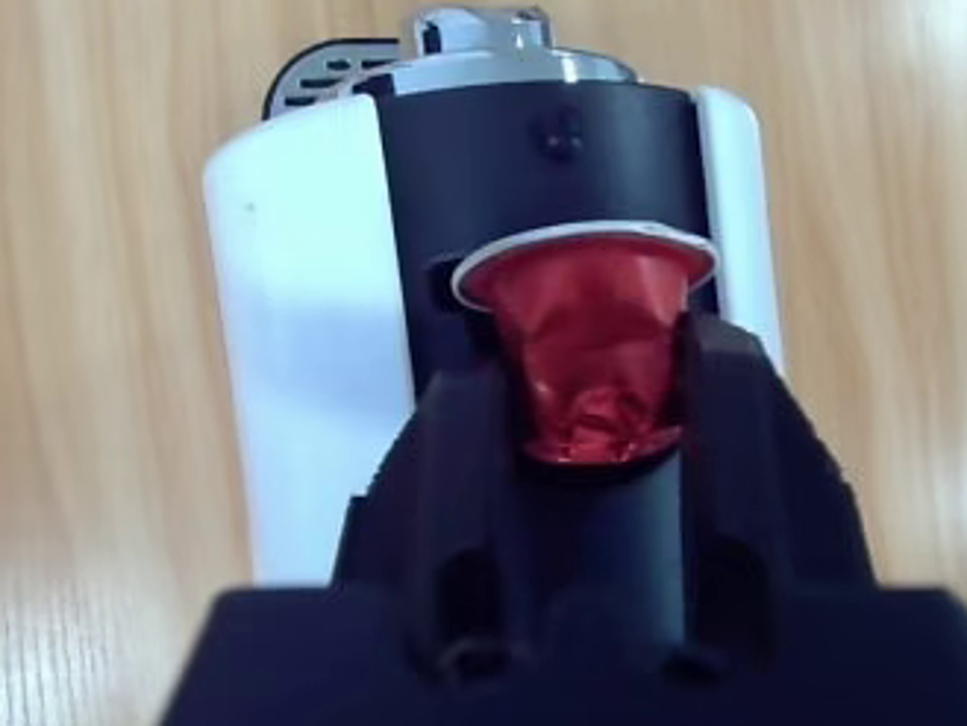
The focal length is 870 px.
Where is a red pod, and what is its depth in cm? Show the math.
Pixel: (589, 298)
Opposite edges: (584, 224), (584, 462)
Span in pixels = 462 - 224 = 238 px
Physical span ≈ 3.2 cm
Depth = focal length · physical span / span in pixels = 870 · 3.2 / 238 = 11.7 cm
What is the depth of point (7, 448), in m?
0.294
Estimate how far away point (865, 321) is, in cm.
39.6
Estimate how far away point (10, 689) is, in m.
0.296
